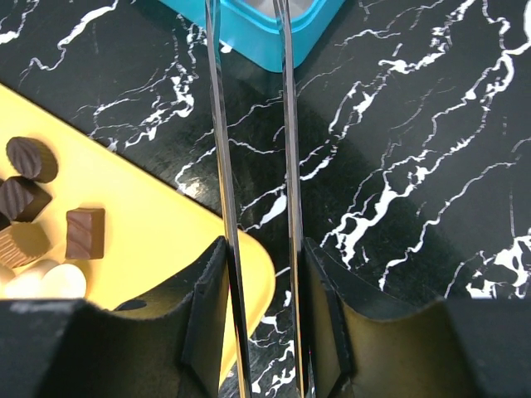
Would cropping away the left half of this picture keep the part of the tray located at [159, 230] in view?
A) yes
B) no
B
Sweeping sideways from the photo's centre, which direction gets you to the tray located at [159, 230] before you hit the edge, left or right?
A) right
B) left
B
